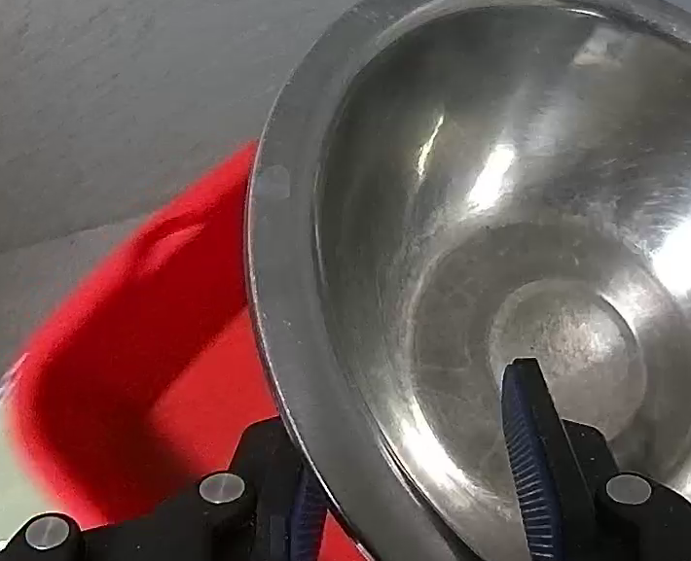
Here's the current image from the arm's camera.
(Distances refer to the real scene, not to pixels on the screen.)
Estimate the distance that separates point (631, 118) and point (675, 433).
10.3 cm
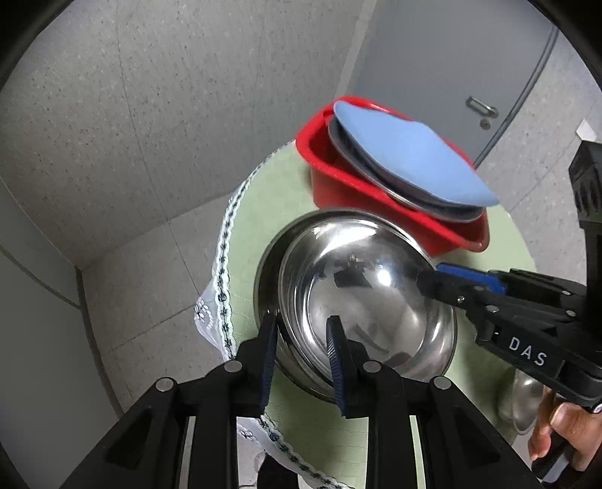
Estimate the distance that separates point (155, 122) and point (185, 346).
92.0 cm
